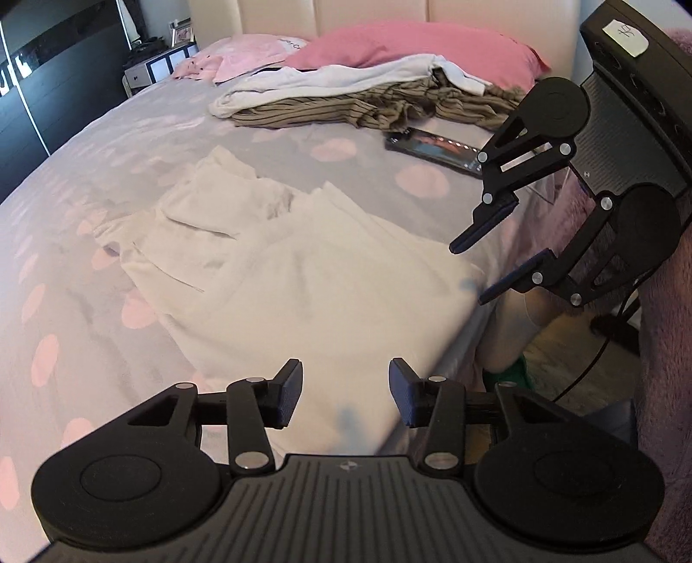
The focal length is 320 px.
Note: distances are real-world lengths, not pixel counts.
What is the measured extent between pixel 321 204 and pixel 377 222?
0.074 meters

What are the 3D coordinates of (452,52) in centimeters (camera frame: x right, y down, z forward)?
(23.5, -53.3, 56.5)

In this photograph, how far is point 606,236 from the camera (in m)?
0.137

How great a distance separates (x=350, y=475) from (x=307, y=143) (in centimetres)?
49.8

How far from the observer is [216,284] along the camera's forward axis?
1.009ft

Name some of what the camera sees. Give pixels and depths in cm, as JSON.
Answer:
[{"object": "pink pillow", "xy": [415, 48], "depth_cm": 59.4}, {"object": "bed", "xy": [108, 143], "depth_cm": 72.1}, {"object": "white garment", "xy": [277, 269], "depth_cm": 31.2}, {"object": "phone", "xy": [437, 150], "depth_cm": 42.0}]

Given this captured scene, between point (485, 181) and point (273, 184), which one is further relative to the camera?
point (273, 184)

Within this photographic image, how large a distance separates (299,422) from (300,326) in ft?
0.268

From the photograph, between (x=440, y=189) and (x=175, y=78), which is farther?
(x=175, y=78)

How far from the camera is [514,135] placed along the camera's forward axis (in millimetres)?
167

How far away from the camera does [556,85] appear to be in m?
0.135

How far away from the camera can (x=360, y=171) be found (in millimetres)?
407

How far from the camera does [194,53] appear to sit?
1.392 meters

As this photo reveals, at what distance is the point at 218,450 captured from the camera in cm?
21.0

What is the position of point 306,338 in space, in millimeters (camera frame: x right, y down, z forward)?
(-35, 42, 264)

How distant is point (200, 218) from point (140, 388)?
0.229 metres

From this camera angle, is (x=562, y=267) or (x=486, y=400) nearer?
(x=486, y=400)

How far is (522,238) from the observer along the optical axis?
341 mm
